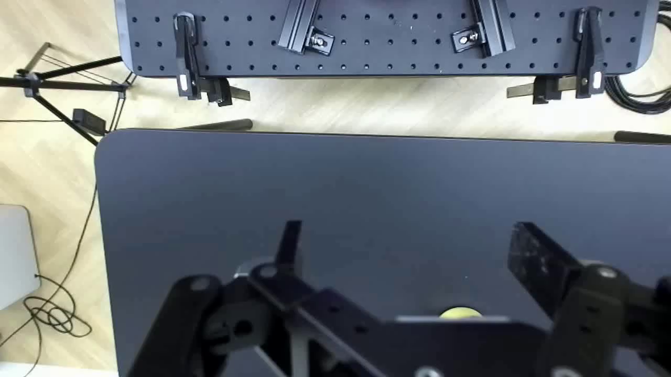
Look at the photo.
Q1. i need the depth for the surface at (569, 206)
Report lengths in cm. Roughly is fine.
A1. 57 cm.

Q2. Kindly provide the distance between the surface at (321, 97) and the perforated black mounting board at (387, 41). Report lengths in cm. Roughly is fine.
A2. 74 cm

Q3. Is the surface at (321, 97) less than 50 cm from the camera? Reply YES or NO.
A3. NO

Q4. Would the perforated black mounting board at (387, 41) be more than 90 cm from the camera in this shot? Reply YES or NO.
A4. NO

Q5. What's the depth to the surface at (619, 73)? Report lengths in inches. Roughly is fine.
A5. Maybe 18 in.

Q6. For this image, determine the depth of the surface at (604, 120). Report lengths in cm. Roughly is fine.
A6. 119 cm, roughly.

